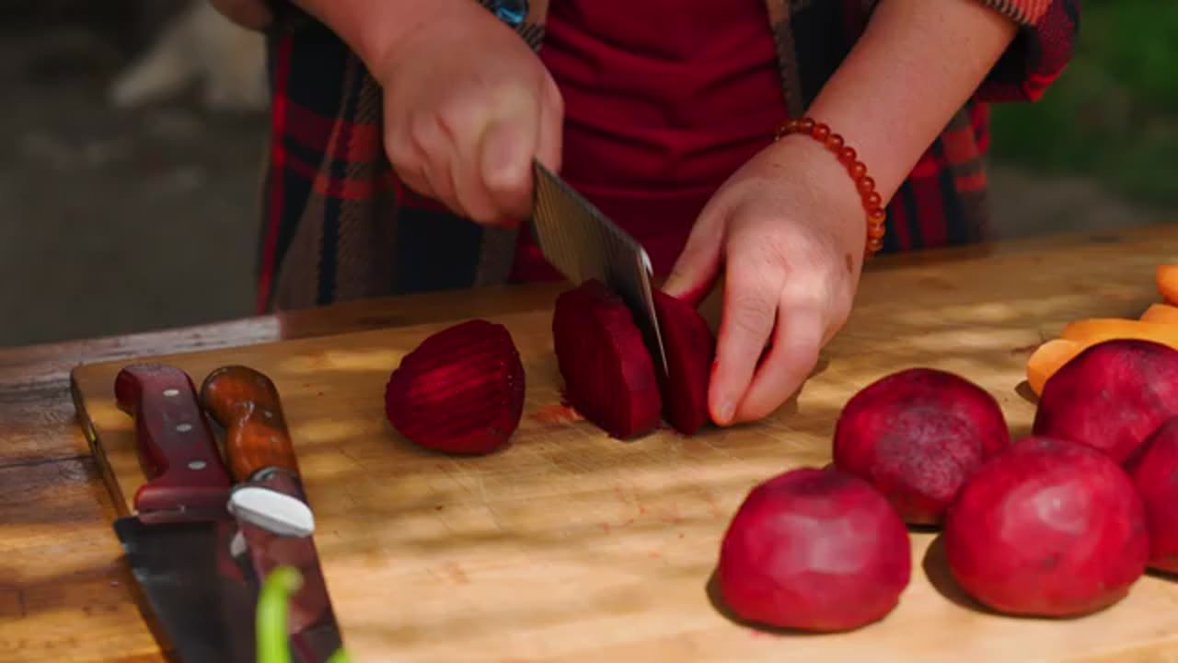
### Looking at the whole red beet near (814, 552), how wide is it? A rough figure will do.
Around 7 centimeters.

### Depth to the red beaded bracelet, please. A rough figure will do.
Around 126 centimeters.

### I'd like the real length of the chopped beet slice near (605, 361), please. A rough figure will do.
Around 7 centimeters.

### How long is the red beaded bracelet from one end to the other? A rough figure will do.
Around 7 centimeters.

### Which is closer: the whole red beet near (814, 552), the chopped beet slice near (605, 361)?
The whole red beet.

